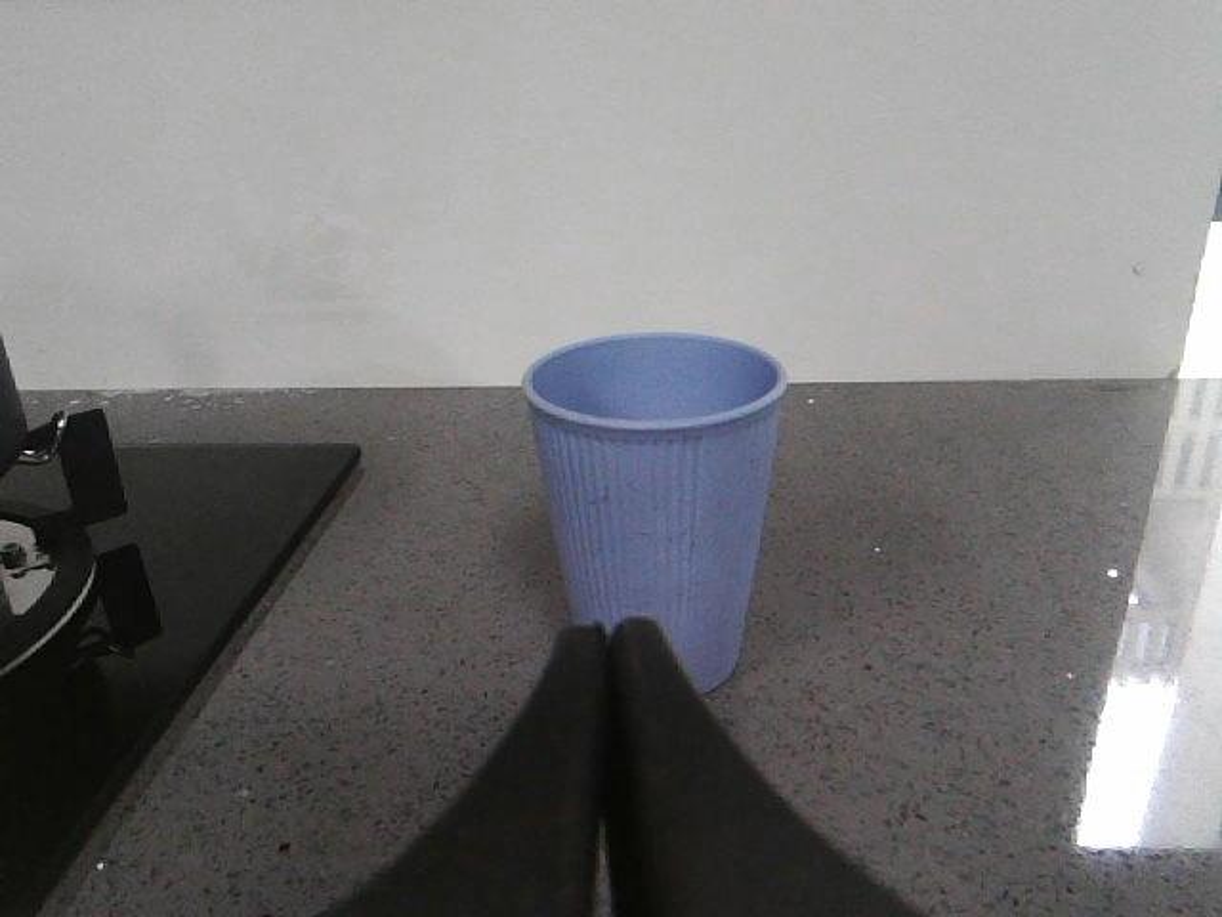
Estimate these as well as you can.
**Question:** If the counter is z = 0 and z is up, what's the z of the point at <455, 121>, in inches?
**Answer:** approximately 6.0 inches

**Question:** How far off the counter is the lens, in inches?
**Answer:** approximately 8.2 inches

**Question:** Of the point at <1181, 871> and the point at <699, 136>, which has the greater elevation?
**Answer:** the point at <699, 136>

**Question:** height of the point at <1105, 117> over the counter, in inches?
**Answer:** approximately 5.7 inches

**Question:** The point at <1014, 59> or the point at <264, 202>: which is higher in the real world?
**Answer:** the point at <1014, 59>

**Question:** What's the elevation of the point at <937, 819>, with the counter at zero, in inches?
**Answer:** approximately 0.0 inches

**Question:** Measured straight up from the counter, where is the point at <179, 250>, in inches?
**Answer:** approximately 3.4 inches

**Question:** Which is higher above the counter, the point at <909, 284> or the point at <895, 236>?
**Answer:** the point at <895, 236>

